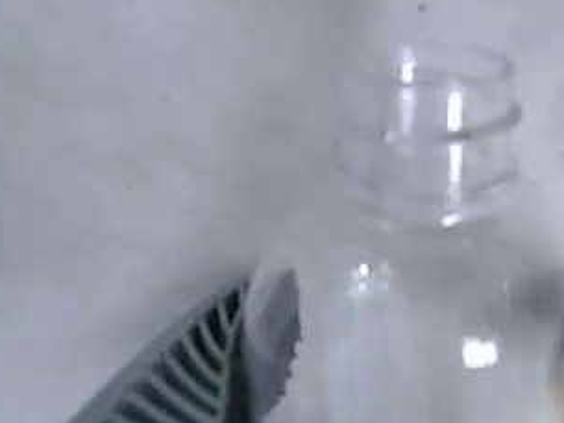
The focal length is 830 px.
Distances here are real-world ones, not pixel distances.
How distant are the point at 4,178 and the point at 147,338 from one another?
3.2cm

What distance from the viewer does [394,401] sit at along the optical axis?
0.418 feet

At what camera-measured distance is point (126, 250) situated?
0.419 ft

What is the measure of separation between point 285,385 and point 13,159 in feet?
0.17

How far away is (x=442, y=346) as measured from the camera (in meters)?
0.13

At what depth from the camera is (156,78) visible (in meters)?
0.12

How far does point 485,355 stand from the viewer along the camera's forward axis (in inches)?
5.04

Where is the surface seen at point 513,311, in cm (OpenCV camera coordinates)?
(3.7, 1.6, 13.1)

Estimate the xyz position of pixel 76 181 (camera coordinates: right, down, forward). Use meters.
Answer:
(-0.029, -0.004, 0.125)

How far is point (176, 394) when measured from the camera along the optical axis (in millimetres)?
124

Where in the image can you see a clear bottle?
(426, 329)

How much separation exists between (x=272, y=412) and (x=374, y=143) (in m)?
0.04

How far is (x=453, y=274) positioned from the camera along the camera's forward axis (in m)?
0.13

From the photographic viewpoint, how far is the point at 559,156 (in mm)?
113
